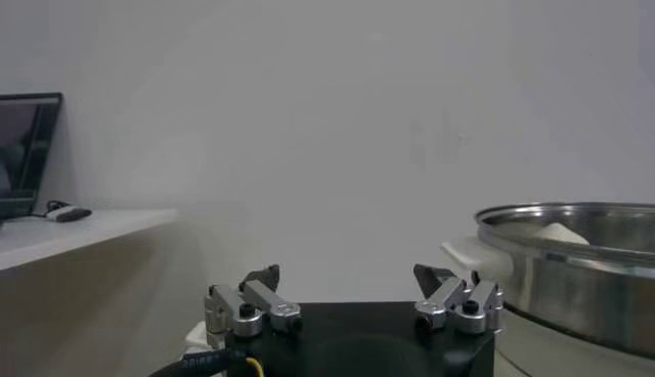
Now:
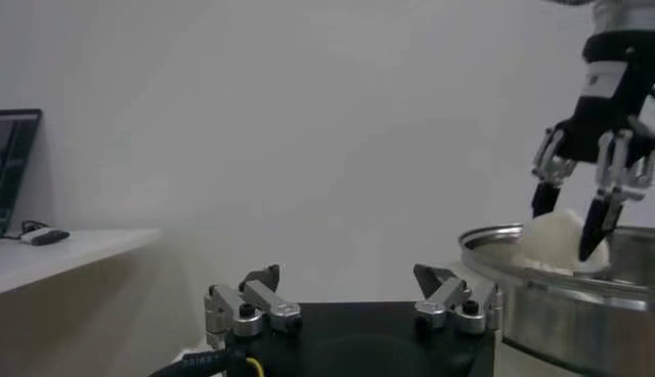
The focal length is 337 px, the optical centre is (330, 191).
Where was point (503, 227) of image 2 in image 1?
[521, 206]
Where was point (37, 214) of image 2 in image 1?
[61, 194]
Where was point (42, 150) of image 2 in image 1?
[64, 132]
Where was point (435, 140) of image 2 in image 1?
[451, 120]
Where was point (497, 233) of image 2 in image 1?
[515, 211]
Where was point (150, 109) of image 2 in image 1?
[166, 91]
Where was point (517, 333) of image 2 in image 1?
[535, 307]
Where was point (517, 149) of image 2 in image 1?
[537, 128]
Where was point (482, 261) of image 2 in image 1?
[499, 236]
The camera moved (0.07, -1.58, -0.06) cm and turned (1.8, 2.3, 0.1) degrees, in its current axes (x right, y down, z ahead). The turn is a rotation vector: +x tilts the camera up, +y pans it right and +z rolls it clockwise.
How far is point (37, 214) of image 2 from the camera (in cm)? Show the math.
In image 1: (61, 194)
Lens distortion: small
Corrected for the turn = (61, 194) rotated by (-1.8, -2.3, -0.1) degrees = (38, 205)
Shift in y = 205 - 214 = -9 px, too small to triangulate
Estimated depth ~ 66.2 cm
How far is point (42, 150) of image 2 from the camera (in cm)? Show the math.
In image 1: (64, 132)
Lens distortion: small
Corrected for the turn = (64, 132) rotated by (-1.8, -2.3, -0.1) degrees = (43, 142)
Shift in y = 142 - 150 = -8 px, too small to triangulate
Estimated depth ~ 65.7 cm
